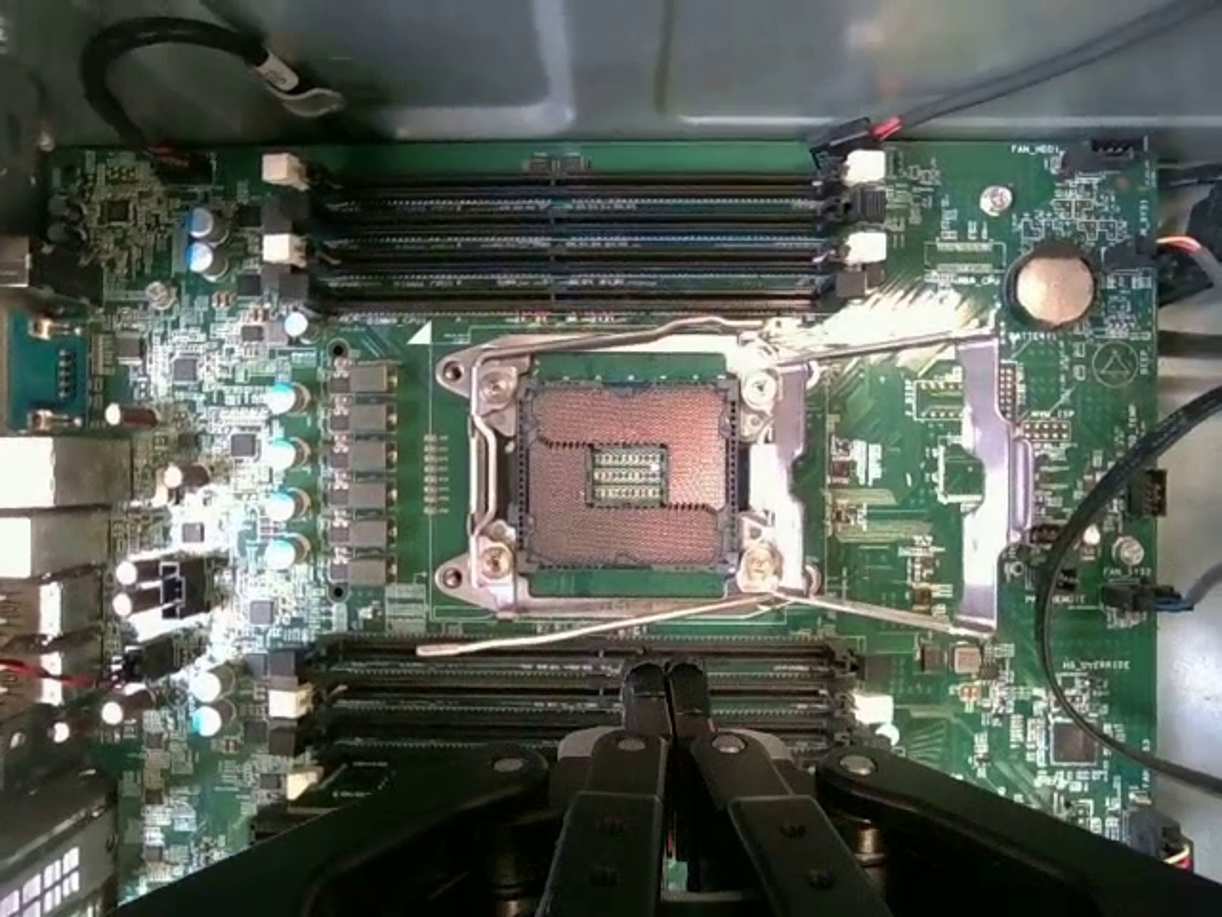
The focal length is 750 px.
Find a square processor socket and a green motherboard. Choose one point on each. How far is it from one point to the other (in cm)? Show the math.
Square processor socket: at (625, 463), depth ≈ 20.2 cm
Green motherboard: at (197, 344), depth ≈ 20.7 cm
Gap across the image ≈ 12.3 cm
Depth gap = 20.7 - 20.2 = 0.5 cm
Straight-line distance = √(gap across the image² + depth gap²) = √(12.3² + 0.5²) = 12.3 cm
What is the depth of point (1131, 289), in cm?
20.0
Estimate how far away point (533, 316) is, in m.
0.203
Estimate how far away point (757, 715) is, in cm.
19.8
